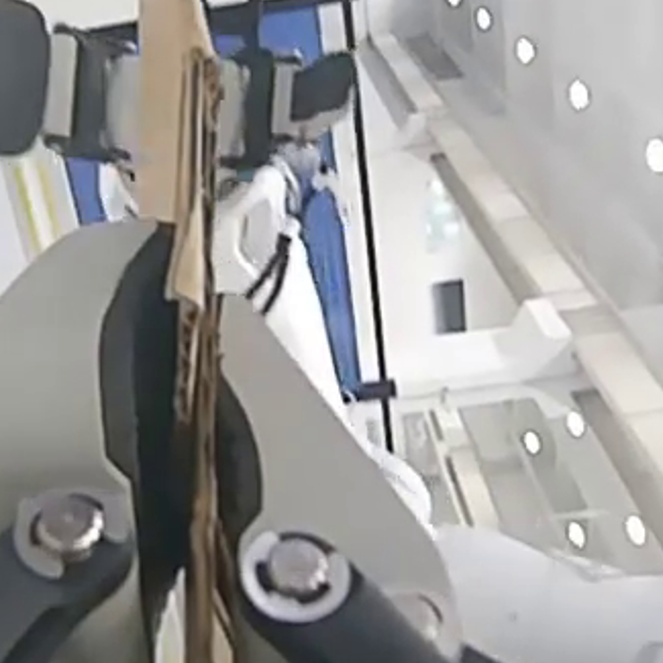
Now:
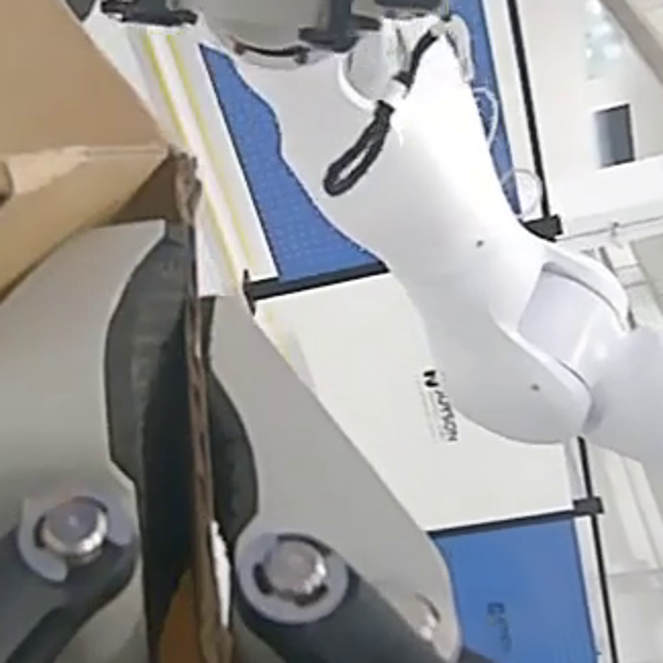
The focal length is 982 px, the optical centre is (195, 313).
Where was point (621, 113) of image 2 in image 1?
[455, 286]
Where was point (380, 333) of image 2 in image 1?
hidden
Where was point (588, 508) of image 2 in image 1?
out of view
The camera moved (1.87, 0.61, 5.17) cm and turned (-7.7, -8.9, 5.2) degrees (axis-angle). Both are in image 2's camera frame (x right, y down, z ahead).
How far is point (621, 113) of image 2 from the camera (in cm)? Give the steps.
In image 1: (455, 286)
Lens distortion: small
Without the rotation = (455, 286) rotated by (7.7, 8.9, -5.2) degrees = (622, 115)
Parallax in y = 115 - 113 = 2 px, too small to triangulate
Depth by eye ≈ 624.8 cm
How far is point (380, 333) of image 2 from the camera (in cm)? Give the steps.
In image 1: hidden, so can't triangulate
Depth by eye ≈ 387.3 cm
